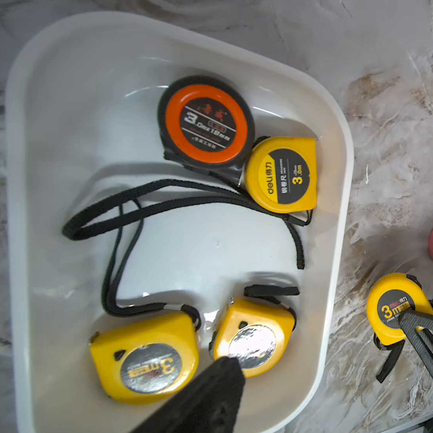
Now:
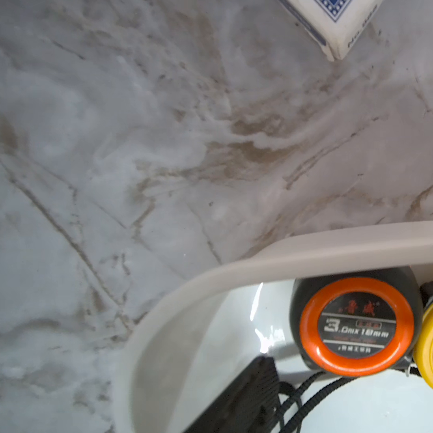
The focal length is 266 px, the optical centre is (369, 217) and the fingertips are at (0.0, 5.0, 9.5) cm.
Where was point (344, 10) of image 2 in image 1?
out of view
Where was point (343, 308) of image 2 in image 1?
[201, 108]
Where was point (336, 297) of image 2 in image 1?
[198, 97]
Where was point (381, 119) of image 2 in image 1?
[249, 28]
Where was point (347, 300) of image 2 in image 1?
[205, 102]
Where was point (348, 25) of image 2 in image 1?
out of view
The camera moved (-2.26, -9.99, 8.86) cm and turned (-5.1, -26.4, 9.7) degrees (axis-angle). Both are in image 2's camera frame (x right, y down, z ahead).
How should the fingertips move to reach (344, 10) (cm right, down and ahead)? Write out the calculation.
In image 1: out of view, so can't triangulate
Estimated depth ~ 9.5 cm
Right of the camera ~ -0.9 cm
Down from the camera ~ -7.0 cm
From the fingertips = (right, down, depth) - fingertips = (-0.9, -7.0, 9.5) - (0.0, 5.0, 9.5) = (-0.9, -12.0, 0.0) cm
Is that point where the fingertips would close? no
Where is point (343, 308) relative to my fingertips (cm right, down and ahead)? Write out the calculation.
In image 1: (201, 108)
Lens distortion: small, but non-square pixels can throw off triangulation
Estimated depth ~ 10.1 cm
Right of the camera ~ -1.0 cm
Down from the camera ~ 3.2 cm
From the fingertips = (right, down, depth) - fingertips = (-1.0, 3.2, 10.1) - (0.0, 5.0, 9.5) = (-1.0, -1.8, 0.6) cm
Is that point where the fingertips would close? maybe
